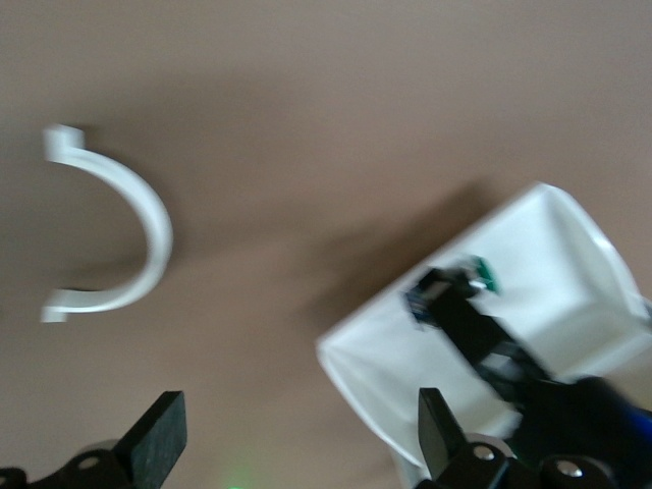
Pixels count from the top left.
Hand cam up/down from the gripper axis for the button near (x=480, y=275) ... up
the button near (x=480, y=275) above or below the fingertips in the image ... above
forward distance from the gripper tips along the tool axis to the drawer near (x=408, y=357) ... 32.5 centimeters
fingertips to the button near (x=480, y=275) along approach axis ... 18.4 centimeters
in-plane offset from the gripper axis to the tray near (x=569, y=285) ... right by 26.5 centimeters / up by 0.1 centimeters
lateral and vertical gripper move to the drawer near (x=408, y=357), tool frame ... right by 10.9 centimeters / down by 10.3 centimeters
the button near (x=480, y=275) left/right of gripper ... right
